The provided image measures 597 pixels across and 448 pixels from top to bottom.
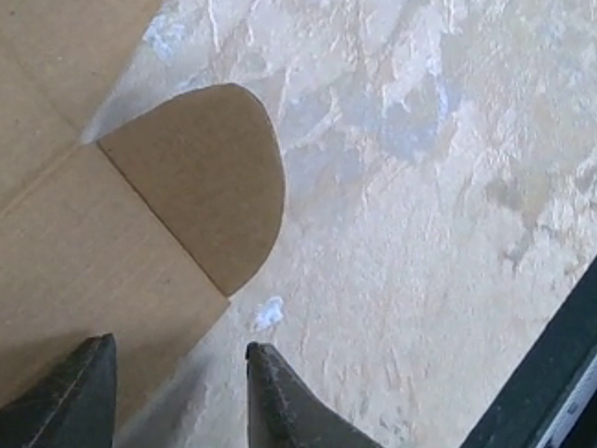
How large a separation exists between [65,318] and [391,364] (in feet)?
0.299

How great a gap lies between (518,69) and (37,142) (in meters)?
0.157

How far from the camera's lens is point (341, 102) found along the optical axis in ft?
0.635

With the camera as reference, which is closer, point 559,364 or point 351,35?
point 351,35

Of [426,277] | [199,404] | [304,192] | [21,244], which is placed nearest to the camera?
[21,244]

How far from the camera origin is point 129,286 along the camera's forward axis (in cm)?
15.3

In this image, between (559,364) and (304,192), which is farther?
(559,364)

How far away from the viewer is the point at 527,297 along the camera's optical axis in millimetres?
230

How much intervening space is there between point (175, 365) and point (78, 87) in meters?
0.065

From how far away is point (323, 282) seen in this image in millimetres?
185

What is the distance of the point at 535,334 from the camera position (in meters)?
0.230

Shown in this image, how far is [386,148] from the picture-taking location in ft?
0.660

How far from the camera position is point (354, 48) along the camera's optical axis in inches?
7.78

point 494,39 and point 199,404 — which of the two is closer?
point 199,404

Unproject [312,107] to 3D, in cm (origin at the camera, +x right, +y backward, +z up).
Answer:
(0.3, -18.8, 3.0)

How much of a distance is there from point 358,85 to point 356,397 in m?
0.083

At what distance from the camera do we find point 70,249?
146 mm

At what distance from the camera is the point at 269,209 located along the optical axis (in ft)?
0.569

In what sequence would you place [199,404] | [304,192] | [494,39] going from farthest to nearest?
[494,39] > [304,192] > [199,404]

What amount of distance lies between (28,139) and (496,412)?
154 mm

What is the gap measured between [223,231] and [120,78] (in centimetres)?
4.1

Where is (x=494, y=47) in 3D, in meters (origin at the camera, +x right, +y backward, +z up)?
(0.060, -0.230, 0.055)

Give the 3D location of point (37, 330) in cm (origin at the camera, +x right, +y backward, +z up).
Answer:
(-5.3, -14.0, -2.2)
